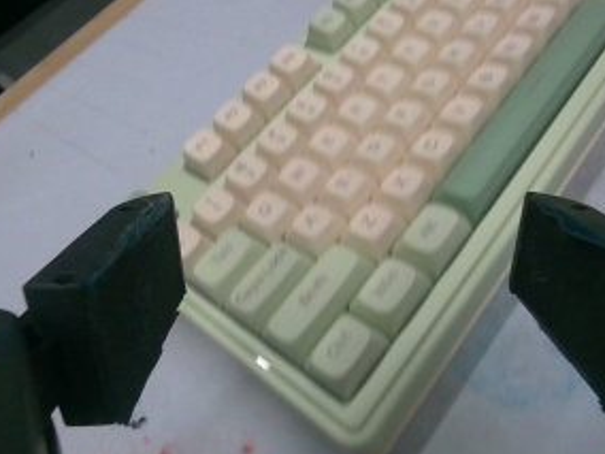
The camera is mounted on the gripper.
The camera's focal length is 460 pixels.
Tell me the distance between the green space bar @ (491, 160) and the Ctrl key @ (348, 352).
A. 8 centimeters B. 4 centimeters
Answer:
A
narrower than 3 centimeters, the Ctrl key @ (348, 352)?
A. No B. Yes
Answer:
B
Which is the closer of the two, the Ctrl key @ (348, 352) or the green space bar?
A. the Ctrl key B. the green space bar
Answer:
A
